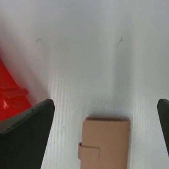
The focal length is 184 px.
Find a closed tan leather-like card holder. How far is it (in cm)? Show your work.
Position in the image: (105, 149)
Opposite edges: (78, 149), (128, 152)
Span in pixels = sqrt((128 - 78)**2 + (152 - 149)**2) = 50 px
Real span ~ 7.8 cm
Depth = focal length * real span / span in pixels = 184 * 7.8 / 50 = 28.7 cm
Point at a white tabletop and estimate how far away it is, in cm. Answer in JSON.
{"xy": [97, 30], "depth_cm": 30.4}
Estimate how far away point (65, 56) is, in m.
0.306
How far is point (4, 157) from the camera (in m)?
0.079
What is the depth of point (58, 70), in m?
0.306
